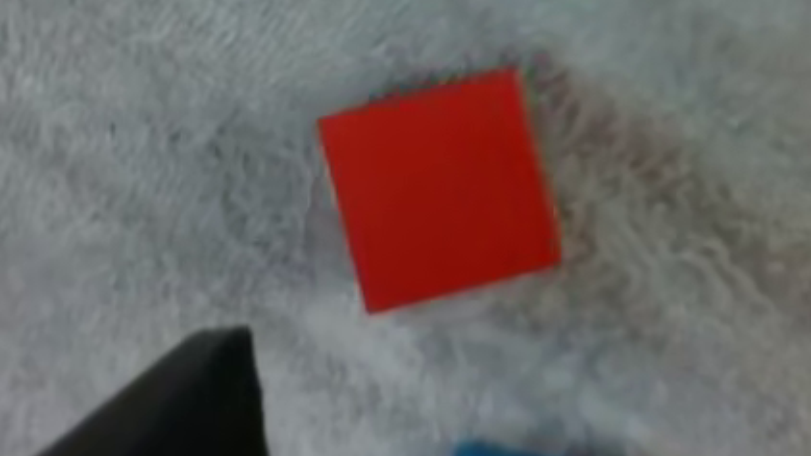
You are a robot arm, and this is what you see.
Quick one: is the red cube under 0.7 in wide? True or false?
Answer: false
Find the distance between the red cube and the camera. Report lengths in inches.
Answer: 8.7
